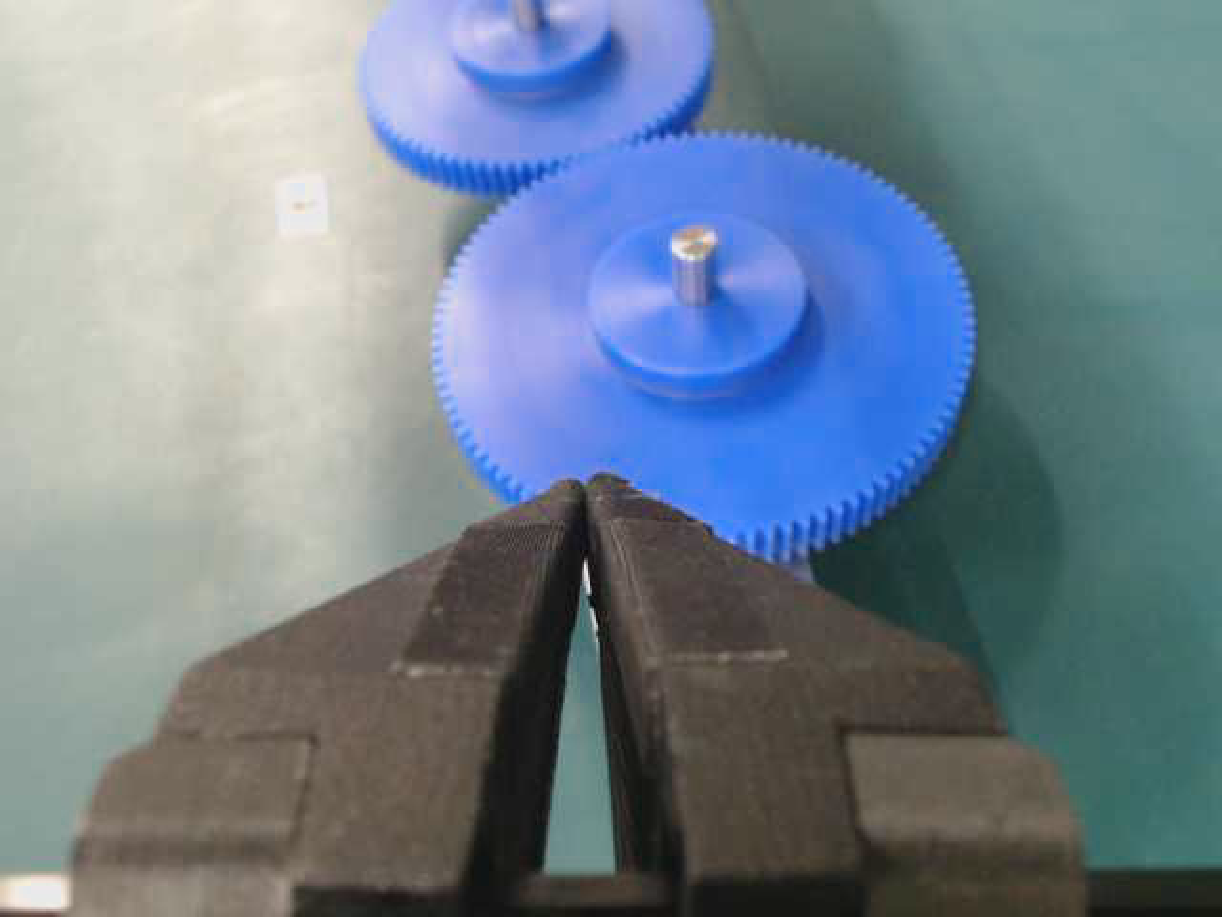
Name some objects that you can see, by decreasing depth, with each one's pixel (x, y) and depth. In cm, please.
- blue plastic gear: [464, 98]; 41.2 cm
- blue plastic gear: [827, 373]; 33.5 cm

